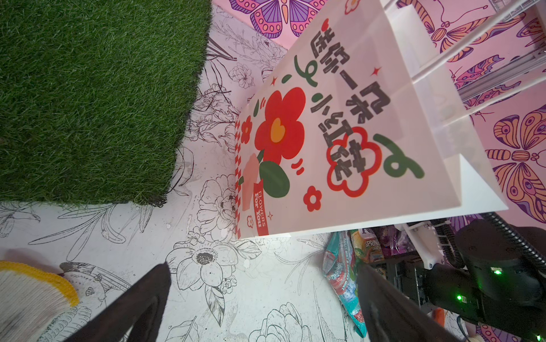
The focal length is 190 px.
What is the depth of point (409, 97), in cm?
11.9
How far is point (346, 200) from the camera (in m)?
0.146
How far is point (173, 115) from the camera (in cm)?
30.5
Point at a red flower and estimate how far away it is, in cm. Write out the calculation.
Position in the image: (279, 133)
Edge pixels: (278, 164), (281, 94)
Size in pixels = sqrt((281 - 278)**2 + (164 - 94)**2) = 70 px
True size ~ 8.4 cm
Depth = focal length * true size / size in pixels = 190 * 8.4 / 70 = 22.8 cm
